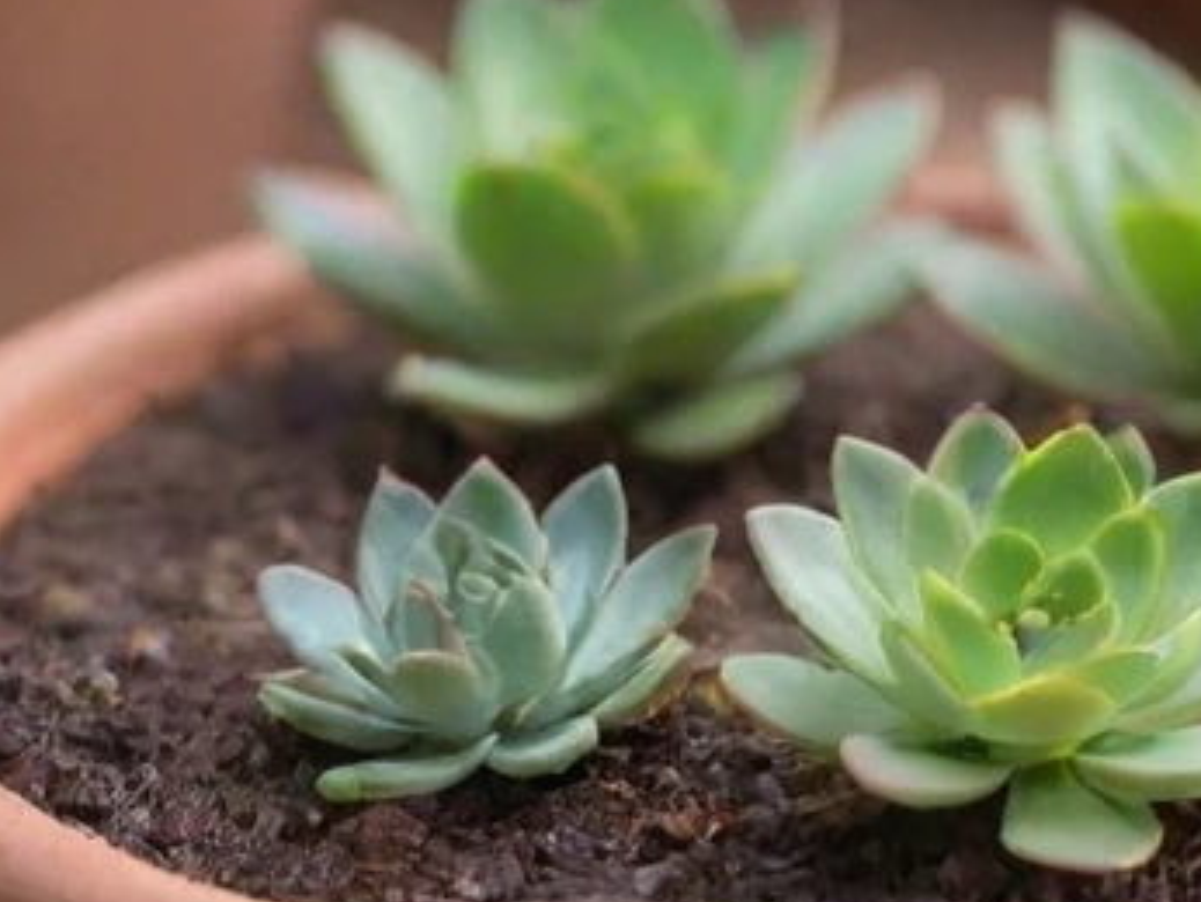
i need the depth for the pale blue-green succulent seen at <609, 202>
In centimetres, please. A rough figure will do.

It's 50 centimetres away.

